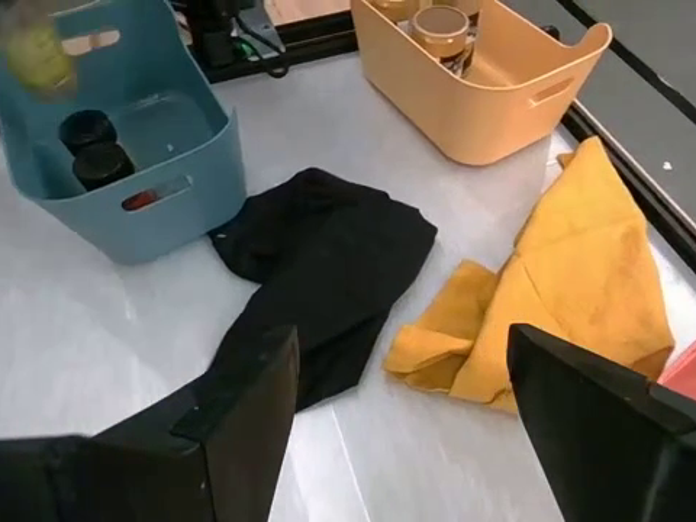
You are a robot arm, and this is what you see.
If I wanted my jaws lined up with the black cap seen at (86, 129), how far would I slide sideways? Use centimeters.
Left 25.6cm
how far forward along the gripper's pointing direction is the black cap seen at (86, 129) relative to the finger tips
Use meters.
0.328m
